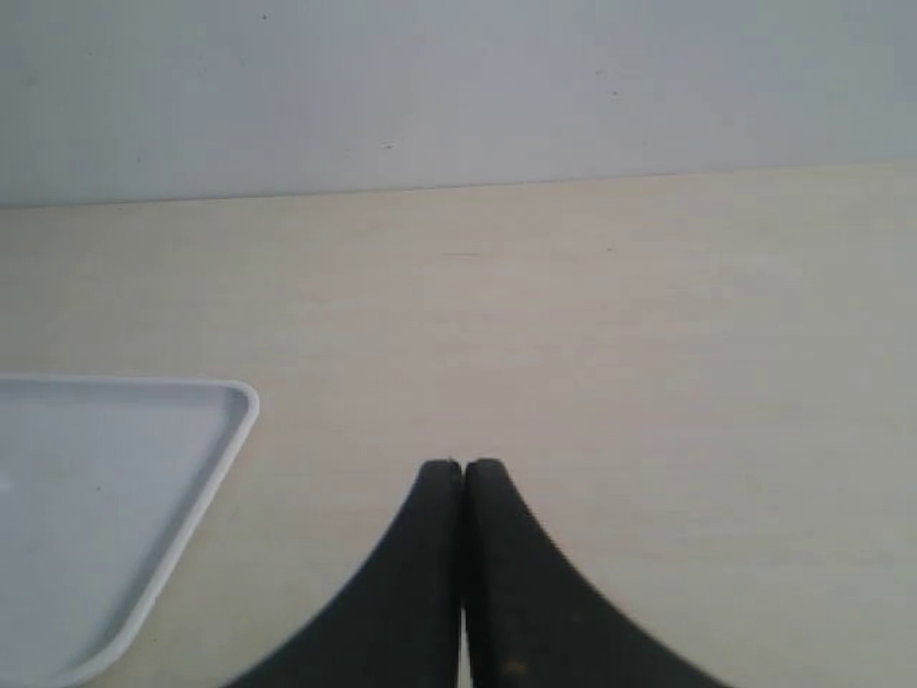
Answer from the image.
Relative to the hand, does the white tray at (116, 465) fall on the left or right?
left
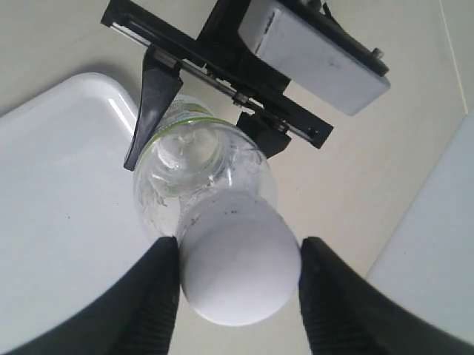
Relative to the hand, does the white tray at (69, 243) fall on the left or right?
left
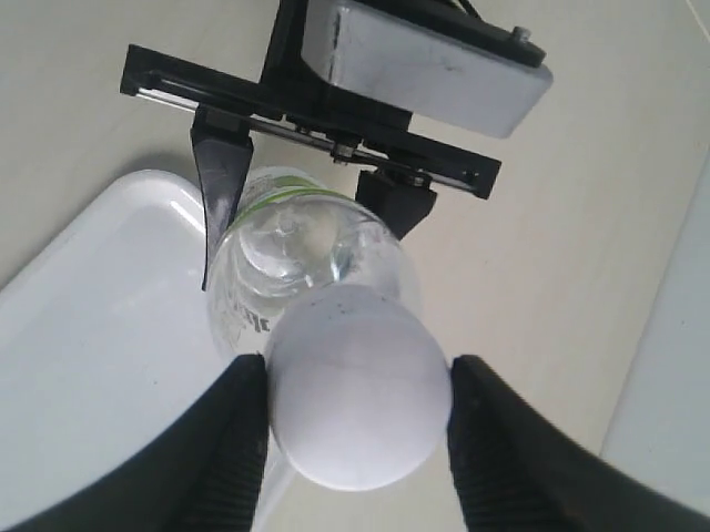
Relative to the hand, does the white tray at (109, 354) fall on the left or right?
left
